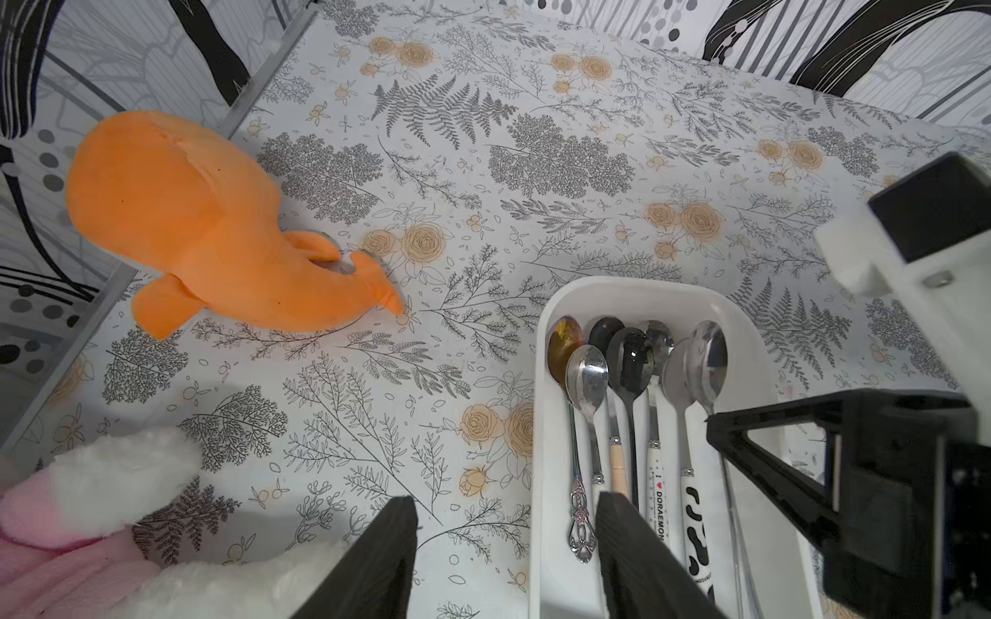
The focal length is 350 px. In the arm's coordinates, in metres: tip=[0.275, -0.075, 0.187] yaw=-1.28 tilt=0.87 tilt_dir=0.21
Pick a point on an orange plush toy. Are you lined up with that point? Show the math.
Orange plush toy: at (173, 200)
Where the gripper would land if lowered straight down: (480, 483)
Gap right in the picture ≈ -0.206 m
Gap up in the picture ≈ 0.163 m
Picture right, in the arm's axes = (cos(yaw), sin(yaw)) = (cos(-1.28), sin(-1.28)) = (0.287, -0.958)
Picture up, in the arm's axes = (-sin(yaw), cos(yaw)) = (0.958, 0.287)
Move = gap right × picture right + gap up × picture up = -0.206 × (0.287, -0.958) + 0.163 × (0.958, 0.287) = (0.097, 0.244) m
New position = tip + move = (0.275, -0.075) + (0.097, 0.244) = (0.372, 0.169) m
Distance to move = √(0.097² + 0.244²) = 0.263 m
Lined up (within 0.02 m)? 0.263 ≥ 0.02, so no
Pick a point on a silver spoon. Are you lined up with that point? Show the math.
Silver spoon: at (586, 379)
Where the gripper would land if lowered straight down: (480, 483)
Gap right in the picture ≈ 0.081 m
Gap up in the picture ≈ 0.070 m
Picture right, in the arm's axes = (cos(yaw), sin(yaw)) = (cos(-1.28), sin(-1.28)) = (0.287, -0.958)
Picture up, in the arm's axes = (-sin(yaw), cos(yaw)) = (0.958, 0.287)
Move = gap right × picture right + gap up × picture up = 0.081 × (0.287, -0.958) + 0.070 × (0.958, 0.287) = (0.090, -0.058) m
New position = tip + move = (0.275, -0.075) + (0.090, -0.058) = (0.365, -0.133) m
Distance to move = √(0.090² + (-0.058)²) = 0.107 m
Lined up (within 0.02 m)? 0.107 ≥ 0.02, so no
